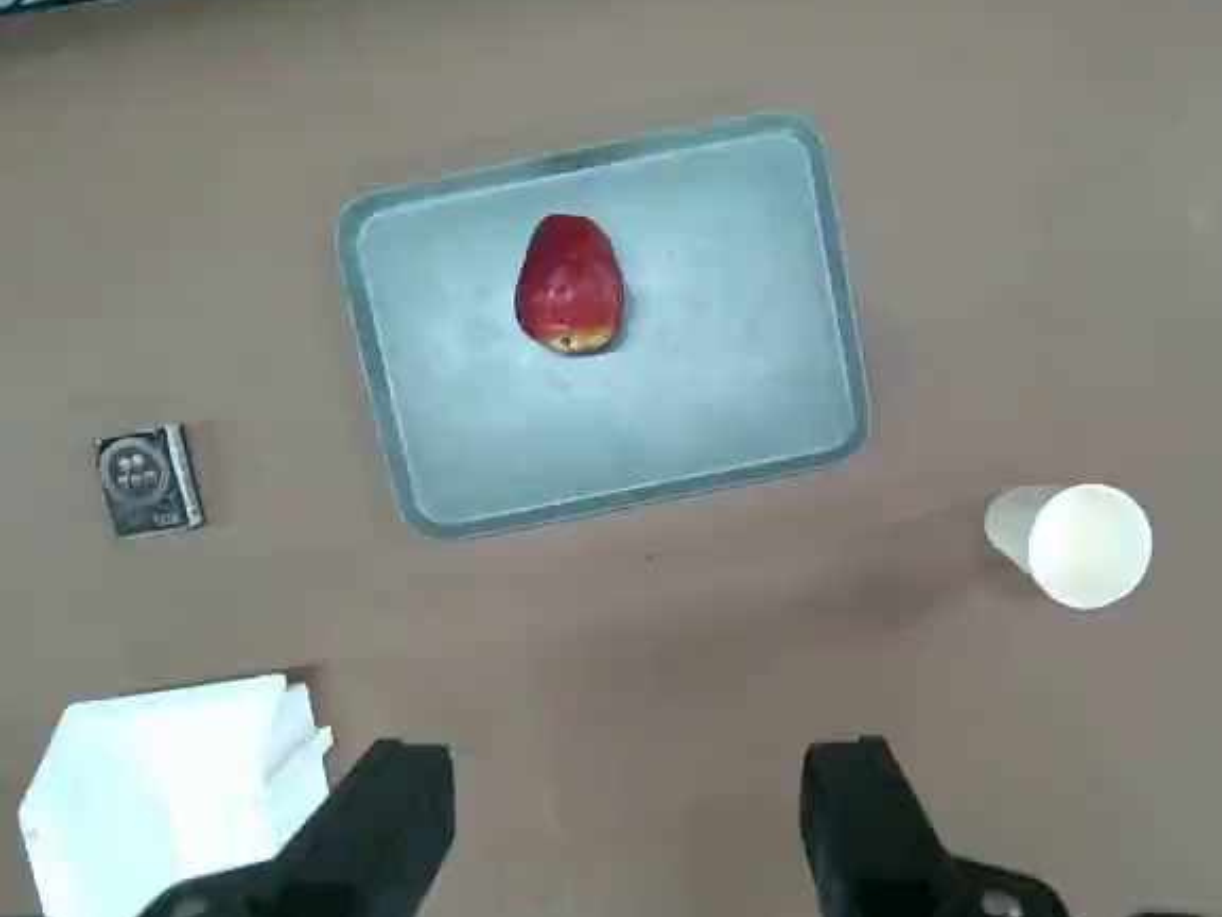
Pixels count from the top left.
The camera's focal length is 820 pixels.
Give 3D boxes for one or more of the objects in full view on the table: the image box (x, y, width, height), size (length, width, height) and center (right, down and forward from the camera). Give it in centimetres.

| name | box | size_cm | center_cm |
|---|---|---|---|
| white cup | [984, 484, 168, 125] | [7.7, 7.5, 10.5] | [30.2, 5.1, 53.7] |

